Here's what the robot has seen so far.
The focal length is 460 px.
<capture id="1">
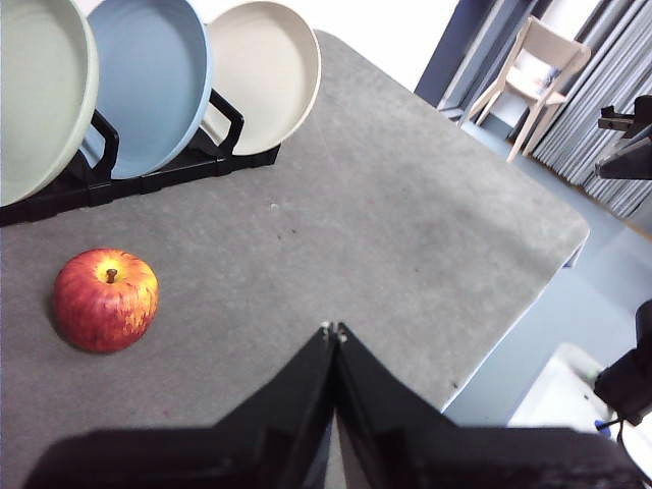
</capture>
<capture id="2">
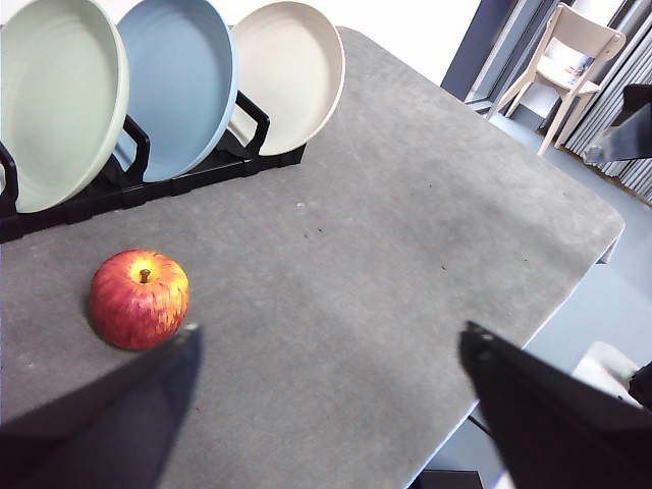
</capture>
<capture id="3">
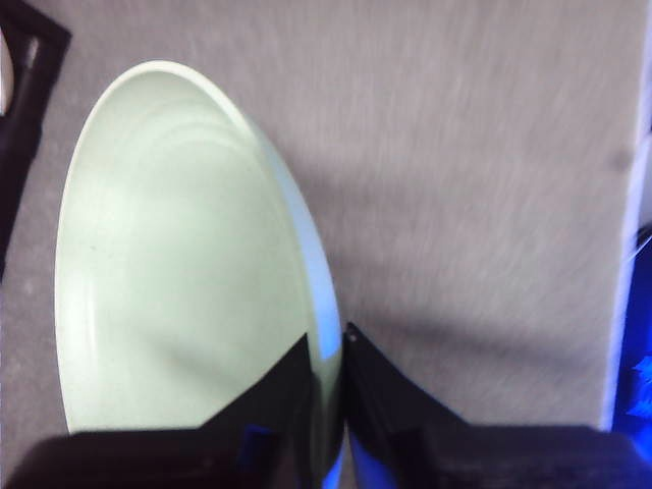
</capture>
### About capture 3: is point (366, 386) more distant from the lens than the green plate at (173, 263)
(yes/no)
No.

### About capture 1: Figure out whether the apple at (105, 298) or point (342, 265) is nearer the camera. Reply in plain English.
The apple at (105, 298) is nearer.

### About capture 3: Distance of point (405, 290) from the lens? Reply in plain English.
Somewhere near 22.2 cm.

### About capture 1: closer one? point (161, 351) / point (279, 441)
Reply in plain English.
Point (279, 441) sits closer.

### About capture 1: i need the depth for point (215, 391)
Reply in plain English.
I'd say 37.8 cm.

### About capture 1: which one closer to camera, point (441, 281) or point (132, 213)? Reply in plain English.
That would be point (132, 213).

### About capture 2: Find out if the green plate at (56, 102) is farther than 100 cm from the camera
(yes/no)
No.

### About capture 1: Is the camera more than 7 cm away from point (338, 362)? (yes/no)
Yes.

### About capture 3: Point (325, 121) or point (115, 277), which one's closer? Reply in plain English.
It looks like point (115, 277) is nearer.

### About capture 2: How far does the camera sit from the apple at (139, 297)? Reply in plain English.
Maybe 34.7 cm.

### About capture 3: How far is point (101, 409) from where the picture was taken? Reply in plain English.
It's about 20.9 cm away.

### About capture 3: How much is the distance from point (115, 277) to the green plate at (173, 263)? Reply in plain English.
That's roughly 4.1 cm.

